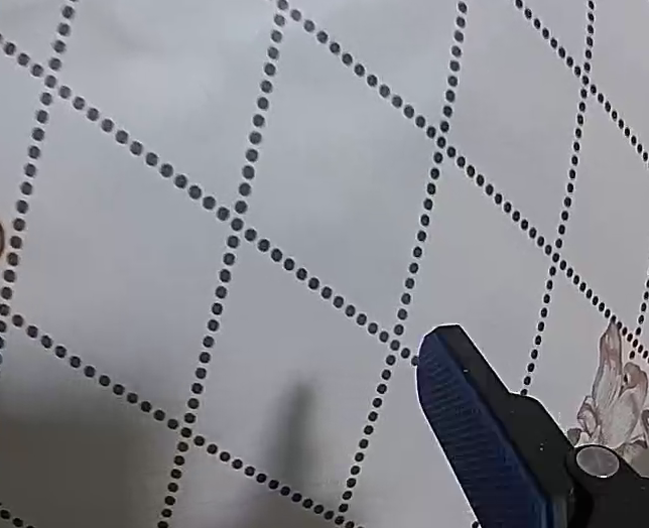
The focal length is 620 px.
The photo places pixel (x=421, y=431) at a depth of 7.9 inches.
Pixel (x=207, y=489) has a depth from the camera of 7.1 inches.
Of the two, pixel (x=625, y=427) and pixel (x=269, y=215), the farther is pixel (x=625, y=427).
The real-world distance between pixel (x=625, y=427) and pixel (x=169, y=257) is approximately 8.0 inches.
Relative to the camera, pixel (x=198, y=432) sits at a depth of 6.9 inches.
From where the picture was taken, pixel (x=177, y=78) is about 6.2 inches away.
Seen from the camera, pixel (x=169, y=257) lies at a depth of 6.5 inches.
